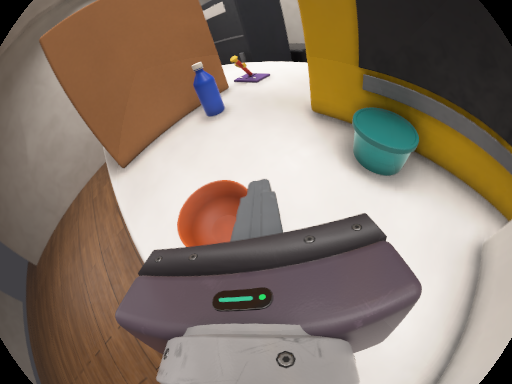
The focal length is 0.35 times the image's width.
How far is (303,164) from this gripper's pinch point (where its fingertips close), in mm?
128

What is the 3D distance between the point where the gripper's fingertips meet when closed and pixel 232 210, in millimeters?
76

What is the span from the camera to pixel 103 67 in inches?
9.79

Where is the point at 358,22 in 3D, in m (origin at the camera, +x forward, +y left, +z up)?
(0.146, -0.154, 0.255)

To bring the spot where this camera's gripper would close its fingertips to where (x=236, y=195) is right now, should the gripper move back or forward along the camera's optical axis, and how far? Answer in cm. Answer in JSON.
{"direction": "forward", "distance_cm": 5.0}

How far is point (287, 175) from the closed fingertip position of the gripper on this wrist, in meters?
0.102

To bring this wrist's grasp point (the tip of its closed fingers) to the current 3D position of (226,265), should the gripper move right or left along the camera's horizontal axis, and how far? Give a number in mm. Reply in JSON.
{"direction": "left", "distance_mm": 17}

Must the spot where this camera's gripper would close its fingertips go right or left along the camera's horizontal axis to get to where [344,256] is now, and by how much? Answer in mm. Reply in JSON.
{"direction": "right", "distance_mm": 25}

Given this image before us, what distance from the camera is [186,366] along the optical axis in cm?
2.3

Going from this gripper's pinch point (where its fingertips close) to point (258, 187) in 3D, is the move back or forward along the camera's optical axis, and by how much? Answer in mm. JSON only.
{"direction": "back", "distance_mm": 24}

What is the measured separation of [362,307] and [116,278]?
1699 millimetres

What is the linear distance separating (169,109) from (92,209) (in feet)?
7.826

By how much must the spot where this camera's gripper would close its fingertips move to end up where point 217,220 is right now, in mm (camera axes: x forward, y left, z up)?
(60, 60, -42)

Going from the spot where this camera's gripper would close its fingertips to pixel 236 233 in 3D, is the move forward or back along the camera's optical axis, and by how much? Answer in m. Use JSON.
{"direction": "back", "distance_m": 0.085}

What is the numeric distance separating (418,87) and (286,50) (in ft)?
5.151

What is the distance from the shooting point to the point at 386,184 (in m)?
0.221

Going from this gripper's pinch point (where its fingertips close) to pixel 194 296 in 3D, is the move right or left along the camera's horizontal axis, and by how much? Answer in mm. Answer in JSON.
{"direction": "left", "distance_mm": 26}

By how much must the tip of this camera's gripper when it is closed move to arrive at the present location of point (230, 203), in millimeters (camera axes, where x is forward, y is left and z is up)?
(61, 41, -18)

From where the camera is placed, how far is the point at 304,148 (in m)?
0.303

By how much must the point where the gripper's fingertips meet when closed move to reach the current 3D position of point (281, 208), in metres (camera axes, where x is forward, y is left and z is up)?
(0.057, -0.030, -0.024)
